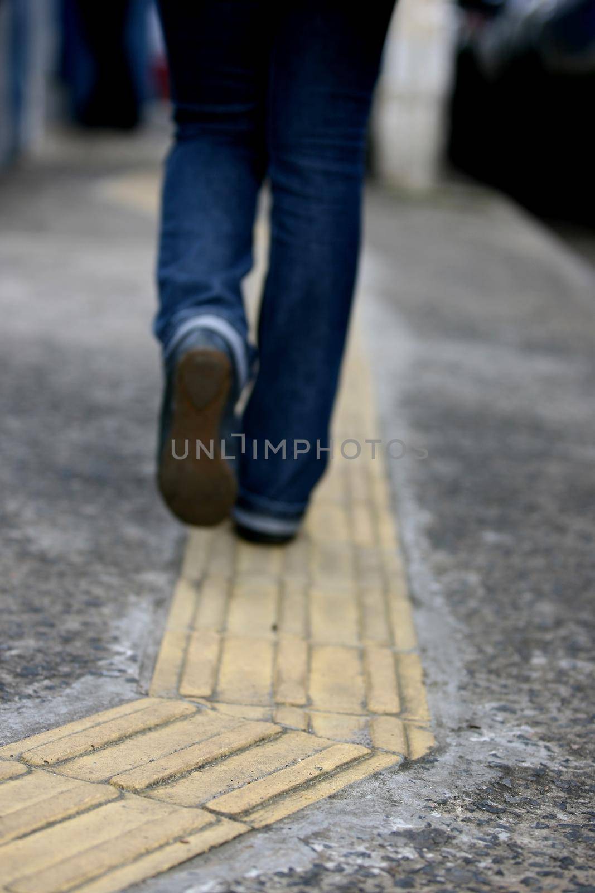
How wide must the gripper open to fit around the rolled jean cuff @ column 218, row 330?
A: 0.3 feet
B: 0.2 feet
A: 0.3 feet
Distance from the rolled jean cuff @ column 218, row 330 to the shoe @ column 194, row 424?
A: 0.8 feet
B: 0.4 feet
B: 0.4 feet
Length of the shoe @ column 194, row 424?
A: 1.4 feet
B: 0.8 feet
B: 0.8 feet
